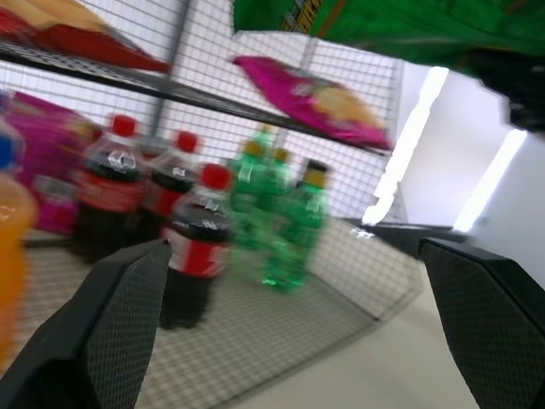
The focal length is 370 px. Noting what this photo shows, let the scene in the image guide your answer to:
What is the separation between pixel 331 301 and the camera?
1.663ft

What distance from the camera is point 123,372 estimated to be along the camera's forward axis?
6.8cm

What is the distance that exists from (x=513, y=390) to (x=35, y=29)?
0.205 m

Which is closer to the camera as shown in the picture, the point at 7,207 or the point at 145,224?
the point at 7,207

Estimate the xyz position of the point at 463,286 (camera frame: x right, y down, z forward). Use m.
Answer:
(0.042, 0.018, 0.082)

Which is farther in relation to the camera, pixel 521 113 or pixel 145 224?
pixel 145 224

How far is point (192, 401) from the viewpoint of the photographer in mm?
267

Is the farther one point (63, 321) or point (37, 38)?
point (37, 38)

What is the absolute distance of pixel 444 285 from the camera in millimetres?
91

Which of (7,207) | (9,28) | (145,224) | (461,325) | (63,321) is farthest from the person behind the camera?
(145,224)

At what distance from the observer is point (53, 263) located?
0.357m

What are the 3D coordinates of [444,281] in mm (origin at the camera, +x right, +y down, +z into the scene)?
(42, 19, 91)

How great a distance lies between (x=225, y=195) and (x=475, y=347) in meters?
0.267

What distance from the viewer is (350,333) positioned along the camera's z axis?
0.442 metres

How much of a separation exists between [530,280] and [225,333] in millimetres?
322

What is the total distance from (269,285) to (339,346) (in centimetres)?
11.7

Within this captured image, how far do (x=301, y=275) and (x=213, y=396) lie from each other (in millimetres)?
224

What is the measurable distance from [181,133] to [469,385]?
1.176 ft

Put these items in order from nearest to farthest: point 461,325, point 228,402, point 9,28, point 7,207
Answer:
point 461,325
point 9,28
point 7,207
point 228,402

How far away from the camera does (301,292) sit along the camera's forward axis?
0.500 meters

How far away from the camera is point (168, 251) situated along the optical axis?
9.7 cm

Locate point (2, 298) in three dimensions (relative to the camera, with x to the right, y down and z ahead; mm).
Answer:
(-161, 56, 210)

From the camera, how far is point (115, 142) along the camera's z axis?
0.355m
